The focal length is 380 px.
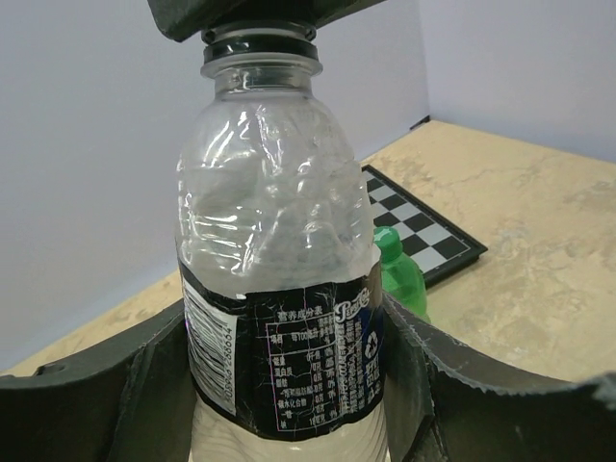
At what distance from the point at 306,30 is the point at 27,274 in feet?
2.23

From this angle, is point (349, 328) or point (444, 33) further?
point (444, 33)

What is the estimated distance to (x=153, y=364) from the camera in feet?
0.29

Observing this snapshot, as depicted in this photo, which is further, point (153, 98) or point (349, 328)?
point (153, 98)

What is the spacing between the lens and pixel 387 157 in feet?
2.52

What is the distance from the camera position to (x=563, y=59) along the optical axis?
1.879 feet

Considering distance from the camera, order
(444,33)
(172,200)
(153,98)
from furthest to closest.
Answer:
(444,33) → (172,200) → (153,98)

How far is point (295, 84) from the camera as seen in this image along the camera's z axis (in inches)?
3.78

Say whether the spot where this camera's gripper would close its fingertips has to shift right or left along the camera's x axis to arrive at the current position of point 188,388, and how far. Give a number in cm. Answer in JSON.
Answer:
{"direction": "left", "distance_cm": 3.0}

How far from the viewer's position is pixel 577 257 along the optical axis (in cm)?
45.1

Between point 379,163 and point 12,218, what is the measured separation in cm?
62.8

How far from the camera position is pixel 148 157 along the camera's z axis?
61.1 cm

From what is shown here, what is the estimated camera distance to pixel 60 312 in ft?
2.08

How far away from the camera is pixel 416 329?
0.10m

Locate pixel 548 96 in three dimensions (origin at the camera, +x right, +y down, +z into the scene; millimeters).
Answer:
(392, -230, 621)

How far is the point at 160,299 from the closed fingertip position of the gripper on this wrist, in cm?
53.8

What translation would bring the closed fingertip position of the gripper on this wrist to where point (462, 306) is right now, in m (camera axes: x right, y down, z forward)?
(0.184, 0.062, 0.295)

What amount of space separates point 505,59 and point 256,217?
0.73 metres

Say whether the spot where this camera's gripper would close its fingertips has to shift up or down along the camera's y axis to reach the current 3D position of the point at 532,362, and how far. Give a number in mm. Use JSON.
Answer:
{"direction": "down", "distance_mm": 104}

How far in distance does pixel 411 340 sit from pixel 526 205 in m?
0.54

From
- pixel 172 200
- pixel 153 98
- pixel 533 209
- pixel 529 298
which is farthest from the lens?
pixel 172 200

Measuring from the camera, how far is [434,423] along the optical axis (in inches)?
2.90

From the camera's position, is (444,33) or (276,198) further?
(444,33)

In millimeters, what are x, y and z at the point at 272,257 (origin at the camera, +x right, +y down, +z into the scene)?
(-10, 5, 88)

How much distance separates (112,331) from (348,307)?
2.010 ft

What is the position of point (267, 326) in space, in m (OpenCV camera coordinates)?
(-0.011, 0.022, 0.089)

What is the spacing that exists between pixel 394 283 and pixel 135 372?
288 millimetres
